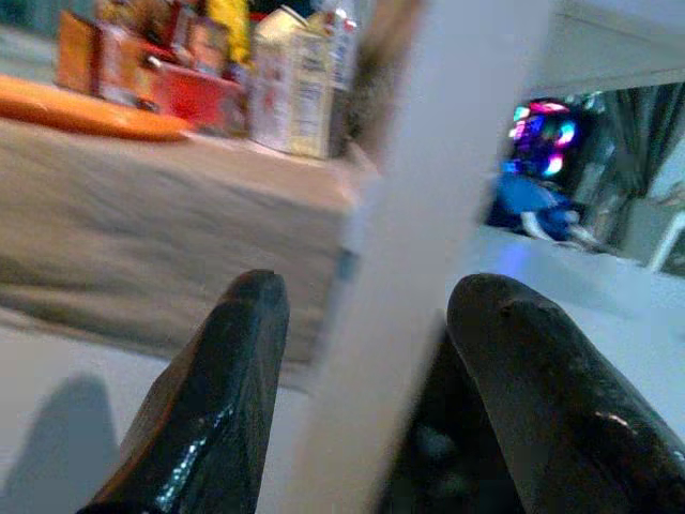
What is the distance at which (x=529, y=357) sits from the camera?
0.071 meters

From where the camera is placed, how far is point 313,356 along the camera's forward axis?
399 mm

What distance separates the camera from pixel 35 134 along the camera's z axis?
0.334 metres

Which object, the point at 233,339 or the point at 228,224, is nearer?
the point at 233,339

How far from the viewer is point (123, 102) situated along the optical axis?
735 mm

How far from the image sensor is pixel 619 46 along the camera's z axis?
36.0cm

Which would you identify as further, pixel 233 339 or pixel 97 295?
pixel 97 295

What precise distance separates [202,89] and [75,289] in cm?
34.3

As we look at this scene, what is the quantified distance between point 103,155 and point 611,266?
3.326ft

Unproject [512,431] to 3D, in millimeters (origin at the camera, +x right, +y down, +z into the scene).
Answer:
(31, 33, 80)

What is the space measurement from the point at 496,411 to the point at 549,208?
1086mm

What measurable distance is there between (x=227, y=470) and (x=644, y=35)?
1.392 feet

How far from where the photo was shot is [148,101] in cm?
68.5

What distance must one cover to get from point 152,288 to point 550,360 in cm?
35.8

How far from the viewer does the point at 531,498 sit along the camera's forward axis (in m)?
0.073

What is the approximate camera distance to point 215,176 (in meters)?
0.349

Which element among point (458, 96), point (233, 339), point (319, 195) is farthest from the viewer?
point (319, 195)

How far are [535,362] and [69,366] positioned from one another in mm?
462

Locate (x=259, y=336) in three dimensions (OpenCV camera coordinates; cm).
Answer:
(-1.4, 1.4, 7.2)

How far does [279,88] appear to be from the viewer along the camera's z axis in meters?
0.651

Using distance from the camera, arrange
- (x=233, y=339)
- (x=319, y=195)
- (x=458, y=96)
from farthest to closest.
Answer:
(x=319, y=195) → (x=458, y=96) → (x=233, y=339)

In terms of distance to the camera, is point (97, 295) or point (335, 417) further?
point (335, 417)

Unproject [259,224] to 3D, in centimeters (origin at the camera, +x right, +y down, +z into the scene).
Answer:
(-6.8, -2.3, 35.0)
